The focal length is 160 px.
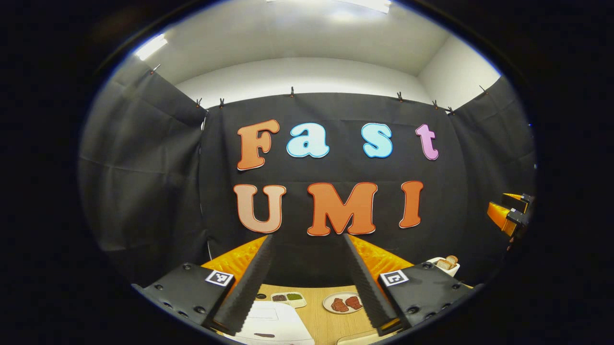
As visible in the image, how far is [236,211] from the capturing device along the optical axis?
2.857 ft

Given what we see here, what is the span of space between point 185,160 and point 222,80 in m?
0.983

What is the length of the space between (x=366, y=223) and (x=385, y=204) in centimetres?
14.8

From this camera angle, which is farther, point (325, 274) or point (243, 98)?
point (243, 98)

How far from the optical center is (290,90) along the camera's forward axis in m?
1.032

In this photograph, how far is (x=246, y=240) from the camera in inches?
32.08

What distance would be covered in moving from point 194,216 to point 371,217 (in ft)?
3.507

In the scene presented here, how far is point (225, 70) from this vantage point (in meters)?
1.067

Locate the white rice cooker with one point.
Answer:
(274, 323)

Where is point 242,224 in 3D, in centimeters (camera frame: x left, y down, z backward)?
(40.3, 36.4, -84.7)

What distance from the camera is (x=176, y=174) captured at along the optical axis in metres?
0.660

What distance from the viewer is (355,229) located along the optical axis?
0.696 metres

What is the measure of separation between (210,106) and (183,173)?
716mm

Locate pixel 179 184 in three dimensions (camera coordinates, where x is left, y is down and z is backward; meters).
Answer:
(0.759, 0.078, -0.679)

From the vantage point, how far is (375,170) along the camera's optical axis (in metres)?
0.744

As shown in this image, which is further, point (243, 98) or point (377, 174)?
point (243, 98)

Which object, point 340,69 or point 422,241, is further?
point 340,69

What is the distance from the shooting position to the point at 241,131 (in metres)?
0.918
